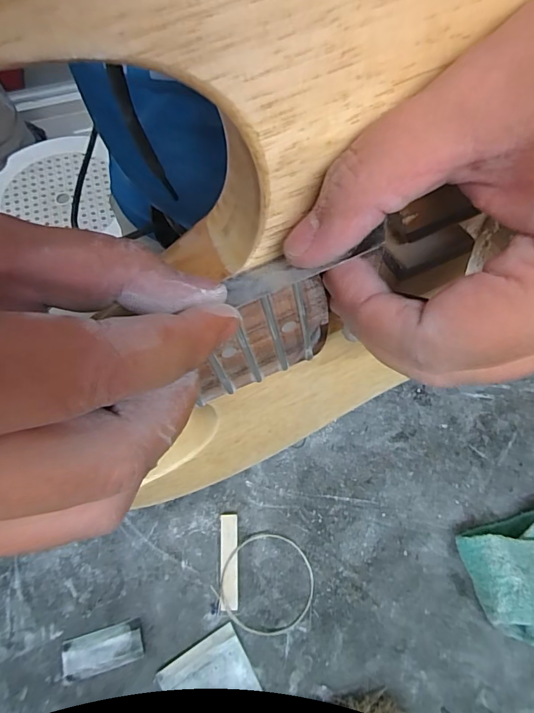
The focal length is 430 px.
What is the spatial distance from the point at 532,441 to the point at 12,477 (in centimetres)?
30.9

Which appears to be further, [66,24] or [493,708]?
[493,708]

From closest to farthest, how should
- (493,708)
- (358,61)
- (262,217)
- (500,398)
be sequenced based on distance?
(358,61) → (262,217) → (493,708) → (500,398)

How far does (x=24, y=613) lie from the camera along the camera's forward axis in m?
0.257

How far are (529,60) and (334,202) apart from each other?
49 millimetres

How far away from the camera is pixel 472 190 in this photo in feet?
0.352

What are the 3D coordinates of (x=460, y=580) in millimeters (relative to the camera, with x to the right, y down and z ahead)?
(117, 135, 261)

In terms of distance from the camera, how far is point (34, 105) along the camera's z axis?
1356 mm

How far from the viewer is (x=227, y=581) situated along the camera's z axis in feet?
0.845

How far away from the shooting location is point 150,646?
0.249m

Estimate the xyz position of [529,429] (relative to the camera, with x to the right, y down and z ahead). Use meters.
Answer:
(0.179, 0.050, 0.293)

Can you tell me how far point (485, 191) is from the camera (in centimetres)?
10.4

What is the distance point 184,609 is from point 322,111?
26.6 cm

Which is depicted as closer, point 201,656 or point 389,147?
point 389,147

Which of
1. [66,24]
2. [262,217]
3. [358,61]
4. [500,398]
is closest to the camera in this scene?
[66,24]

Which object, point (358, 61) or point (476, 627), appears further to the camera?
point (476, 627)

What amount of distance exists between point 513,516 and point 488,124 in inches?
10.03

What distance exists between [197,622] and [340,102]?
0.270 metres

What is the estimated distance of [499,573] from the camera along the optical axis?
0.761ft

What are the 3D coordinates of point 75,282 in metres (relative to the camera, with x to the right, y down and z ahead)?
(-0.049, -0.019, 0.111)

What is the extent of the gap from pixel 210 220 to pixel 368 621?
9.43 inches

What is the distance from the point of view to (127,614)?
10.11 inches

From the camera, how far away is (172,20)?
8.3cm
